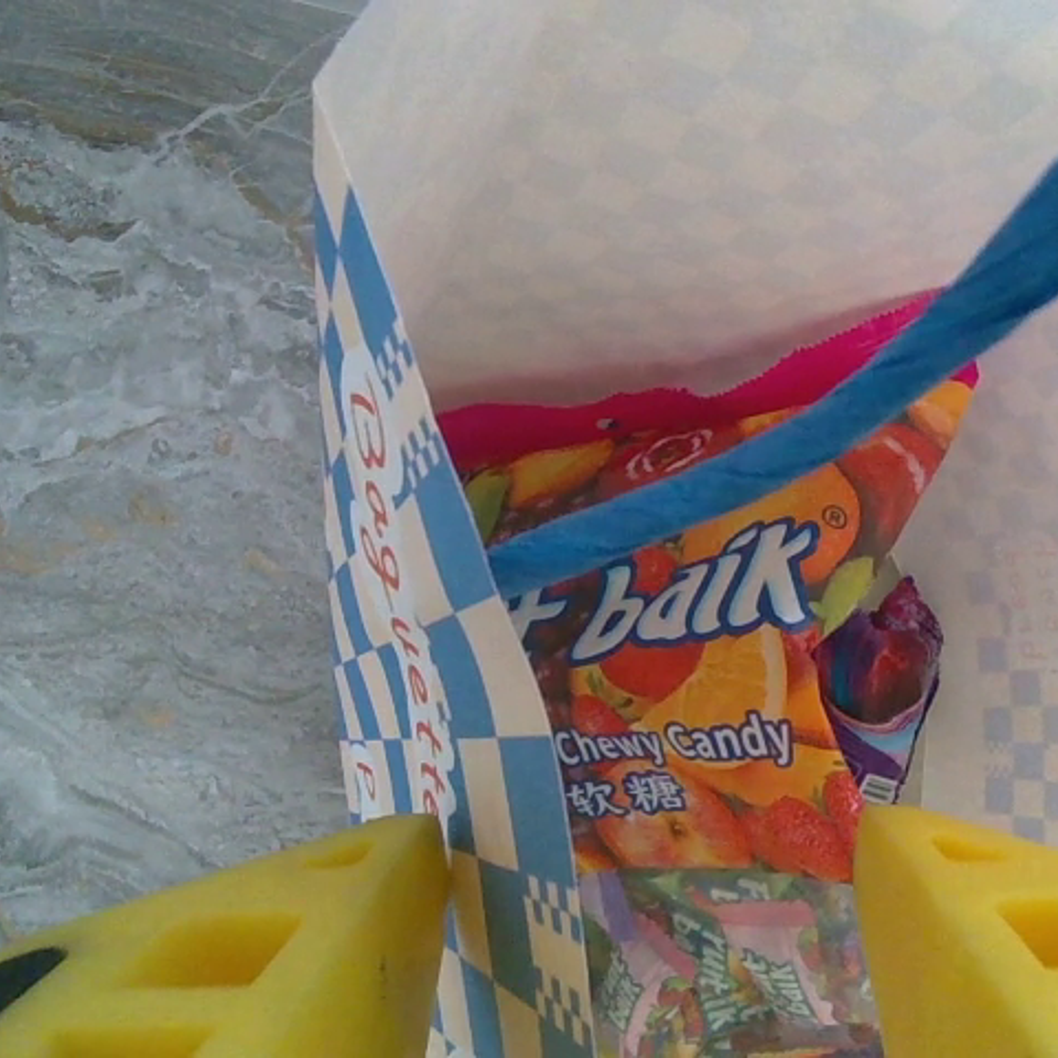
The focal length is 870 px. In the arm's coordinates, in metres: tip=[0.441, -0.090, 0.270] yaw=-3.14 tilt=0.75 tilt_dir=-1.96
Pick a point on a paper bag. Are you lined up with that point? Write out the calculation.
Paper bag: at (607, 197)
Going straight down, the gripper lands at: (422, 772)
Offset right in the picture ≈ 0.011 m
Offset up in the picture ≈ 0.119 m
Picture right, in the arm's axes = (cos(yaw), sin(yaw)) = (cos(-3.14), sin(-3.14)) = (-1.000, -0.002)
Picture up, in the arm's axes = (-sin(yaw), cos(yaw)) = (0.002, -1.000)
Move = offset right × picture right + offset up × picture up = 0.011 × (-1.000, -0.002) + 0.119 × (0.002, -1.000) = (-0.011, -0.119) m
Goal = tip + move = (0.441, -0.090) + (-0.011, -0.119) = (0.430, -0.209) m
Length of the move = √((-0.011)² + (-0.119)²) = 0.120 m
Lined up (within 0.02 m)? 0.120 ≥ 0.02, so no
